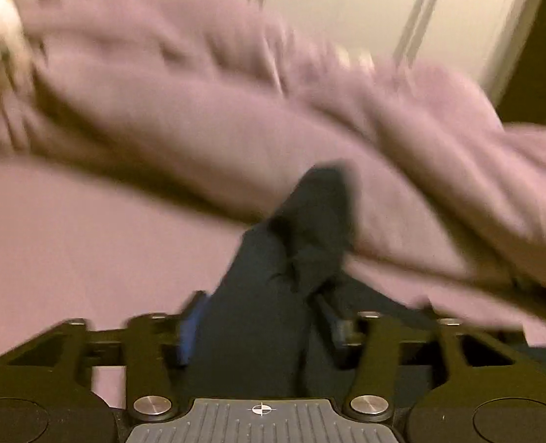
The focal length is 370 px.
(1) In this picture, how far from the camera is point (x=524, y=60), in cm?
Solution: Approximately 249.5 centimeters.
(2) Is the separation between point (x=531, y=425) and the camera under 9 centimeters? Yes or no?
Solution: Yes
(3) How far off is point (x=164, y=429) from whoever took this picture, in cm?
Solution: Depth: 5.5 centimeters.
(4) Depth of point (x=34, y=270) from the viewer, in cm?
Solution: Depth: 26.9 centimeters.
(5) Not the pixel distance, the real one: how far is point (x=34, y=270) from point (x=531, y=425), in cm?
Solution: Roughly 33.6 centimeters in a straight line.
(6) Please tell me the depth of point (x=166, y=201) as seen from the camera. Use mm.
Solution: Close to 388 millimeters.
